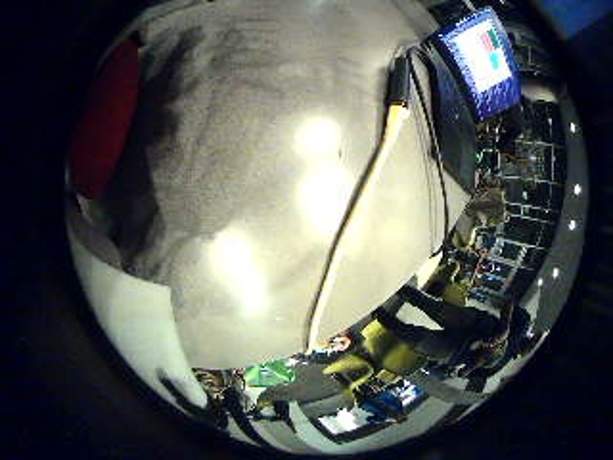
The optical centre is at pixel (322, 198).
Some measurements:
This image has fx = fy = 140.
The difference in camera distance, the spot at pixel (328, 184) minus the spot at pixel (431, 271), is -96 cm.
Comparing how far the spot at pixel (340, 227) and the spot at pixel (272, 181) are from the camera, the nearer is the spot at pixel (272, 181).
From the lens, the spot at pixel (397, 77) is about 10 cm away.
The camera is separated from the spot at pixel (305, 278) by 9 cm.
